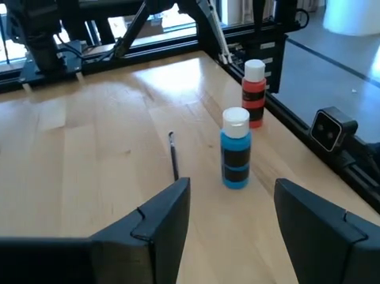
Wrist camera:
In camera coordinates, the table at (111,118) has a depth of 44.3 cm.
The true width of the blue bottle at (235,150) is 3.2 cm.
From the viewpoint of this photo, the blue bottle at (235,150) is 27.1 cm away.
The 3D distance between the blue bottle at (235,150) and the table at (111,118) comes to 26.6 cm.
